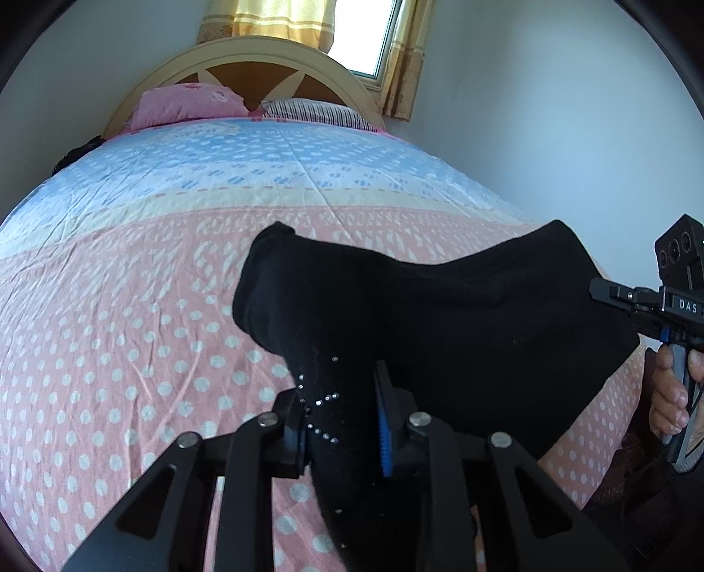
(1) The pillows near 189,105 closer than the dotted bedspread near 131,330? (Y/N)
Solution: N.
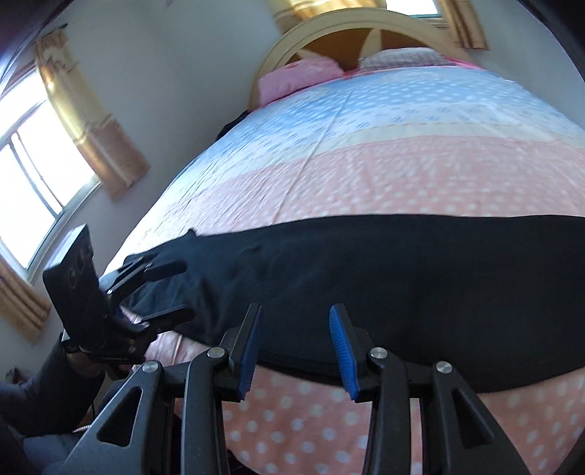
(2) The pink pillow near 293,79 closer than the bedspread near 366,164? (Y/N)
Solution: N.
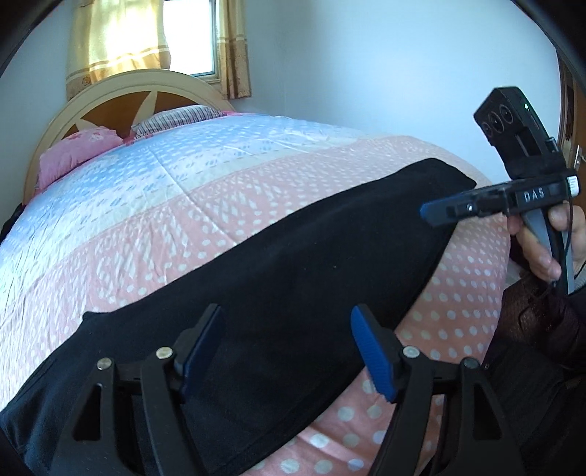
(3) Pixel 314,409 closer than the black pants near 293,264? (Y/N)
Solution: Y.
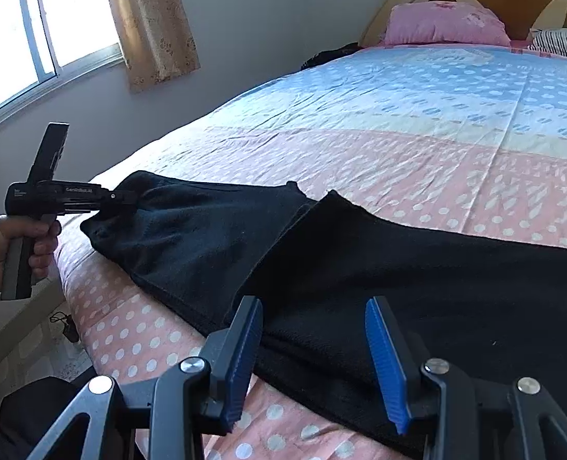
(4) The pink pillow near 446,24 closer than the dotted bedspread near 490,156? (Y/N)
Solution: N.
